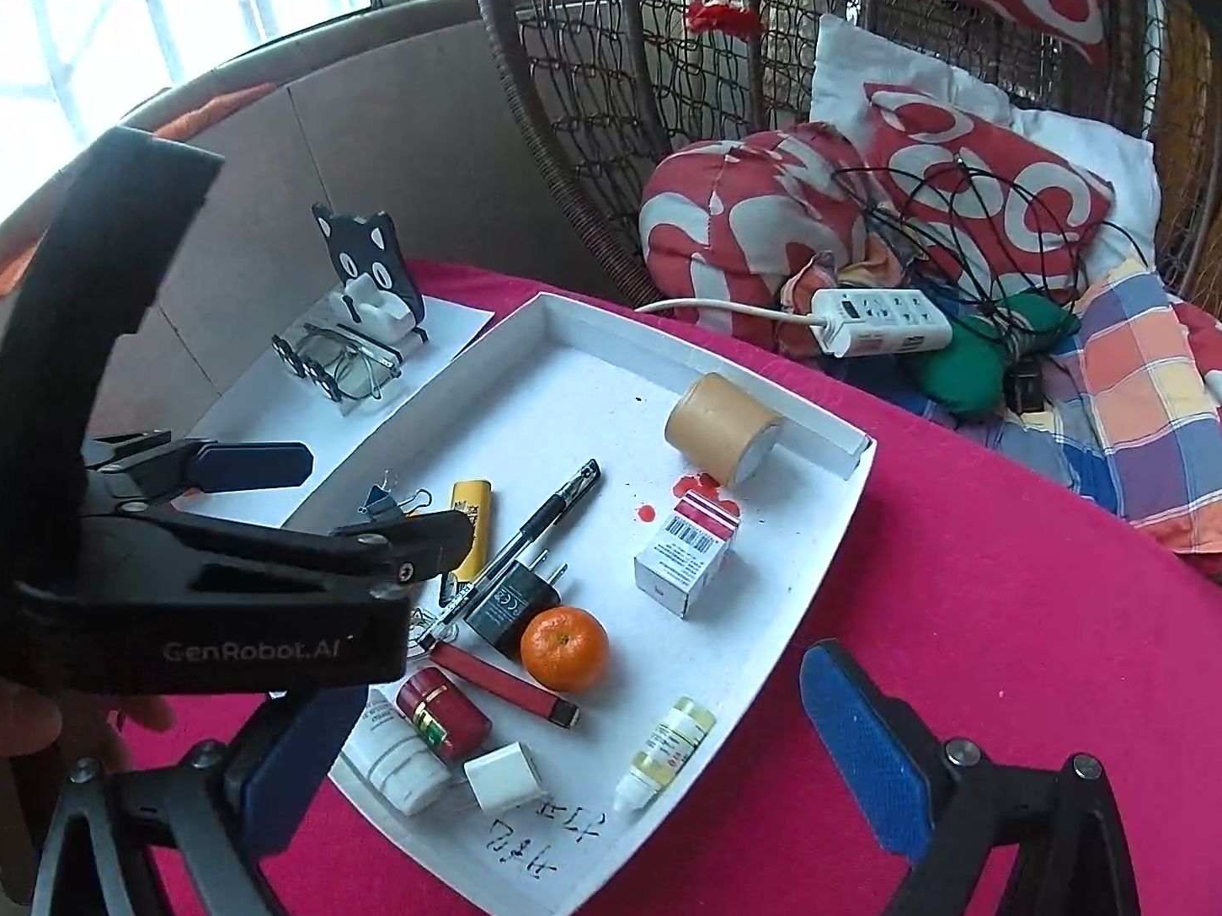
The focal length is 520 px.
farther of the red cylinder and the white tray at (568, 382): white tray
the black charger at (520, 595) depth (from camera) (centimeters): 25.1
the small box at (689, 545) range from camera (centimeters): 24.3
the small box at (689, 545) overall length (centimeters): 5.5
